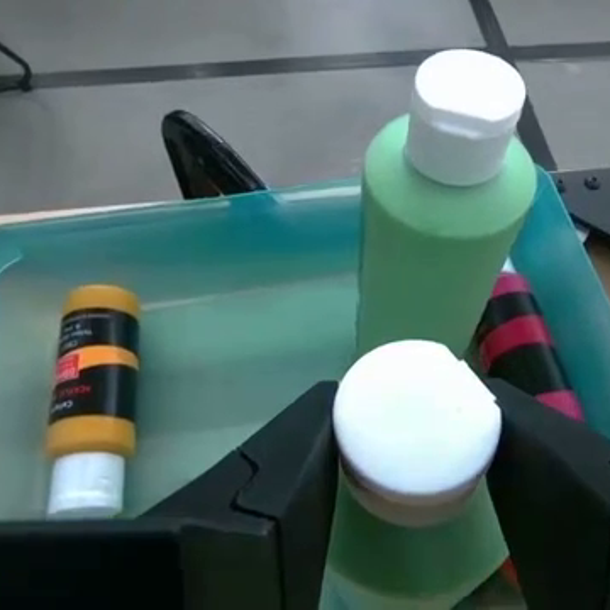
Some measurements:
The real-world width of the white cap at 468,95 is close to 2.7 centimetres.
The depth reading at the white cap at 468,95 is 13.7 centimetres.
